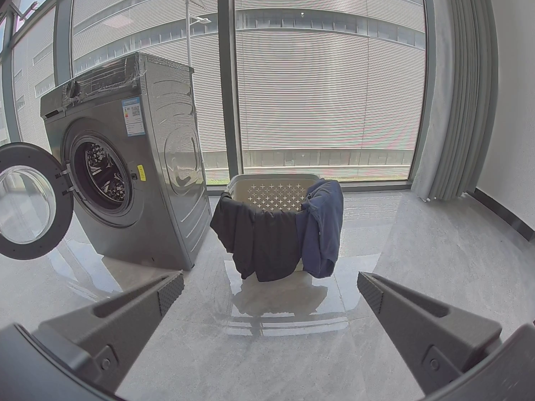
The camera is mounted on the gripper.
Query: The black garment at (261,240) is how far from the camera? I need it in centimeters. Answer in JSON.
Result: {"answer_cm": 60.4}
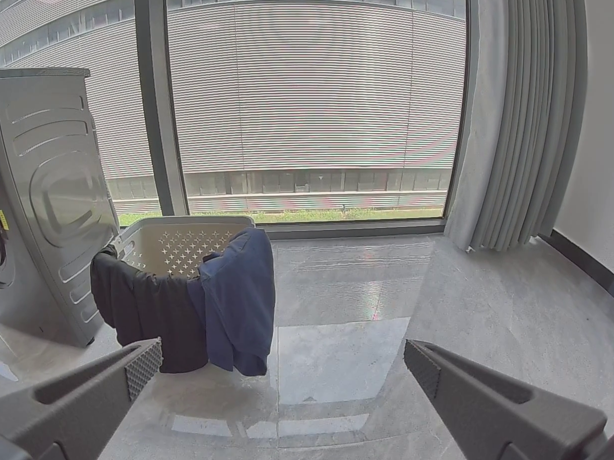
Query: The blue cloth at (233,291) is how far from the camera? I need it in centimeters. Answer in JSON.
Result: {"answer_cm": 50.8}
